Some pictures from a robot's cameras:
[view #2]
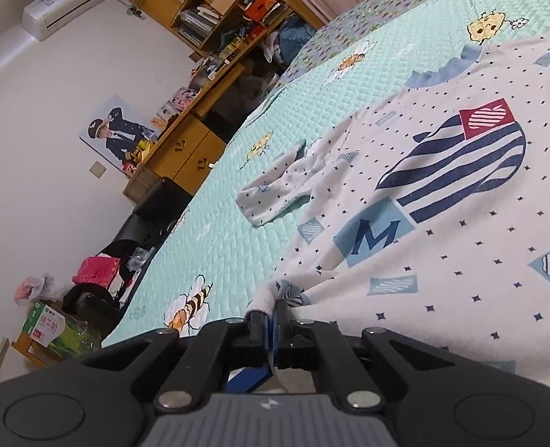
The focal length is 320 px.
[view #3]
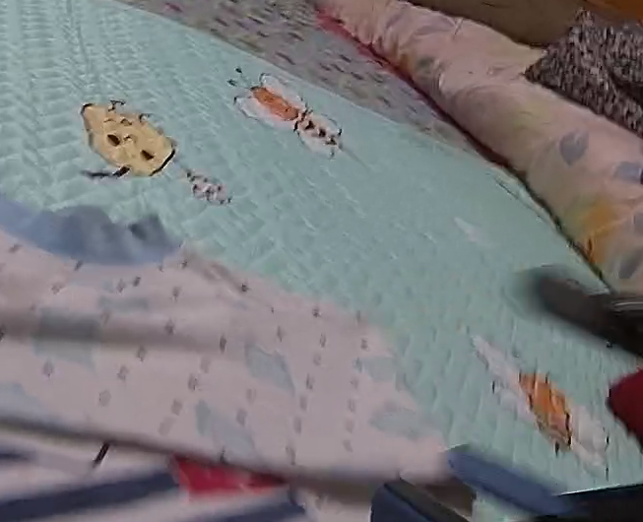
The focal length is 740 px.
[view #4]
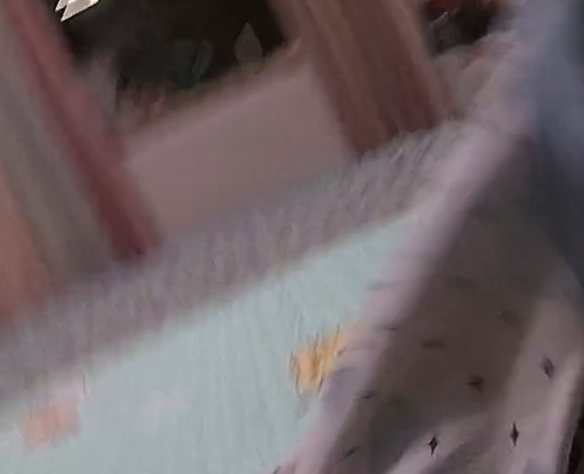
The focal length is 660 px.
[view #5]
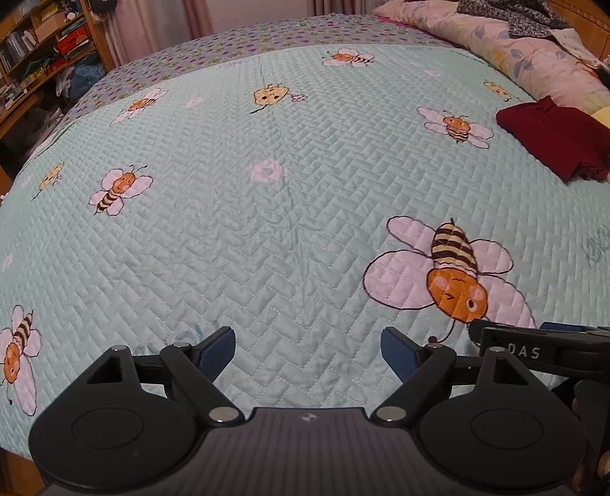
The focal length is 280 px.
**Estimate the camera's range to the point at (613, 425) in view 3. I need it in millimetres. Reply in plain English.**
About 579 mm.

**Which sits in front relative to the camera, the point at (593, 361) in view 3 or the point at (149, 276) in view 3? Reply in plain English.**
The point at (149, 276) in view 3 sits closer.

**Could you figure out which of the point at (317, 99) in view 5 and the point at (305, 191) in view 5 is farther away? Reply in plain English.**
The point at (317, 99) in view 5.

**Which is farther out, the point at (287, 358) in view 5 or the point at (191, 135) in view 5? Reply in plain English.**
That would be the point at (191, 135) in view 5.

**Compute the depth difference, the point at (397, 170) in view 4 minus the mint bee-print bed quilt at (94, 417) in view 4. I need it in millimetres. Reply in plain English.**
698 mm farther.

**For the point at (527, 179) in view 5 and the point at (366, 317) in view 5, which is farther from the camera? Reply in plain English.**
My answer is the point at (527, 179) in view 5.

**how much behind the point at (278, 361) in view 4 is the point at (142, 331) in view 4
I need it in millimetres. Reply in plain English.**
By about 373 mm.

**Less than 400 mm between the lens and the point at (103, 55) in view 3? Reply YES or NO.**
NO

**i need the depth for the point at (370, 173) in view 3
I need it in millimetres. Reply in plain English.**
Depth: 750 mm.

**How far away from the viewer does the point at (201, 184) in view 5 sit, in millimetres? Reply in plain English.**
It's roughly 357 mm from the lens.

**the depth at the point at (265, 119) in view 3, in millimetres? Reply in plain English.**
702 mm, roughly.

